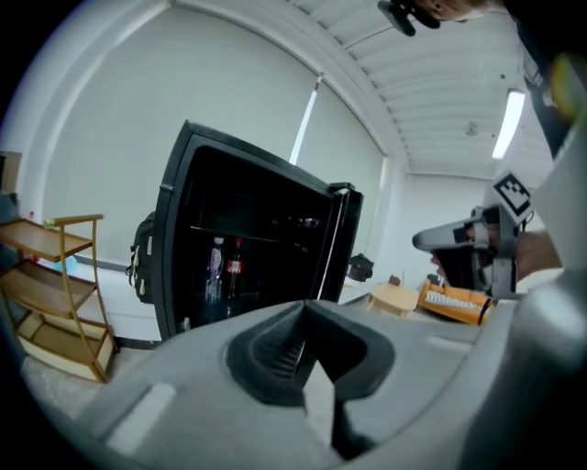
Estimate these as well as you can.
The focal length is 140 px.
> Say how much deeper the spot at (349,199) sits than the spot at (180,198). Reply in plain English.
I'd say 0.163 meters.
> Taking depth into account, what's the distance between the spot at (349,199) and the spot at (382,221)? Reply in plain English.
I get 2.234 meters.
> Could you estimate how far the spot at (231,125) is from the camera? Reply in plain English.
0.739 meters, roughly.
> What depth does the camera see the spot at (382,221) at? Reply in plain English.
2.138 meters from the camera.
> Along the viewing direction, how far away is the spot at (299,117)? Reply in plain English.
Approximately 1.026 meters.
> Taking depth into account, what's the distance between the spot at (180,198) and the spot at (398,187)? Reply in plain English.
3.178 meters or so.
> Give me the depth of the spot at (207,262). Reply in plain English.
0.421 meters.
